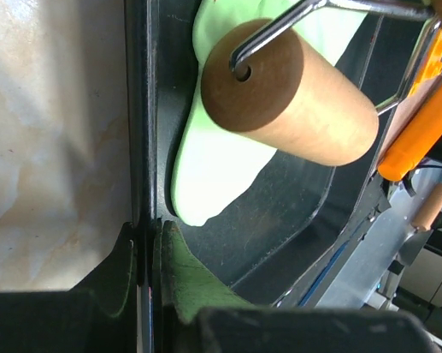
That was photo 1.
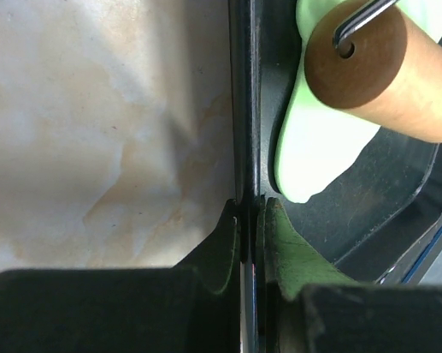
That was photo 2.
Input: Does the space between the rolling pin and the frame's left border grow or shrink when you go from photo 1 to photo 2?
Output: Grow.
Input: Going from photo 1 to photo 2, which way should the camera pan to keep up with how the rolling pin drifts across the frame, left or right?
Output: Right.
